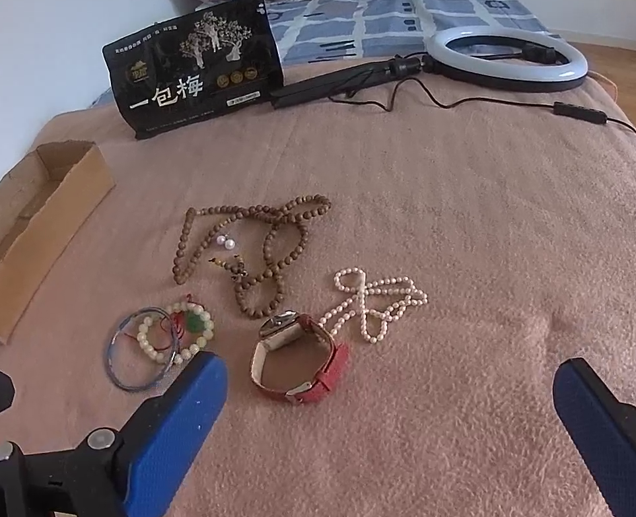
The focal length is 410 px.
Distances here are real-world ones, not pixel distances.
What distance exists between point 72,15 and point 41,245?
65.2 cm

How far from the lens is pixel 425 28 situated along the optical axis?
706mm

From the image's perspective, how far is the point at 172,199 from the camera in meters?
0.42

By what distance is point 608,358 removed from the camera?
0.21 m

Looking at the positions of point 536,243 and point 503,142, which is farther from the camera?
point 503,142

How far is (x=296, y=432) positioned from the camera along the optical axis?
234 millimetres

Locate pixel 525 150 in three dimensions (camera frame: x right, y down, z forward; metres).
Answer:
(0.210, -0.111, 0.367)

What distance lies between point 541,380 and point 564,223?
148mm

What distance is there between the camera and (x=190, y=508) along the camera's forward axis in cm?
21.0

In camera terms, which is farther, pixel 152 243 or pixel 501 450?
pixel 152 243

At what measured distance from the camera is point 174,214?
0.40m

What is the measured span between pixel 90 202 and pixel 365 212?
0.33 metres

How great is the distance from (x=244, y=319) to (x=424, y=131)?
0.915 feet

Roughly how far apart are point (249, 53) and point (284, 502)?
1.632ft

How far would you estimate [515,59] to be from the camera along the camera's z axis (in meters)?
0.52

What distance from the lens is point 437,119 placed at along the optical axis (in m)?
0.43

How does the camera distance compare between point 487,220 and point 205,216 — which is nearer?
point 487,220

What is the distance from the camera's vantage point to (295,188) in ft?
1.27

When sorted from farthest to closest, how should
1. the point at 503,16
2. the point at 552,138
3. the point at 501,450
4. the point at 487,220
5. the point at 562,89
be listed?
1. the point at 503,16
2. the point at 562,89
3. the point at 552,138
4. the point at 487,220
5. the point at 501,450

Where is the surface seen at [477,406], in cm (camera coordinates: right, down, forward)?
(9.2, 9.0, 21.9)

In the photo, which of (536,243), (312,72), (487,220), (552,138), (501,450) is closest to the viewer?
(501,450)

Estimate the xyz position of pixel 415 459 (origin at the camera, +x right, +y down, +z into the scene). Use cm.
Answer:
(5.2, 11.6, 20.8)

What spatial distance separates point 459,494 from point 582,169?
12.71 inches
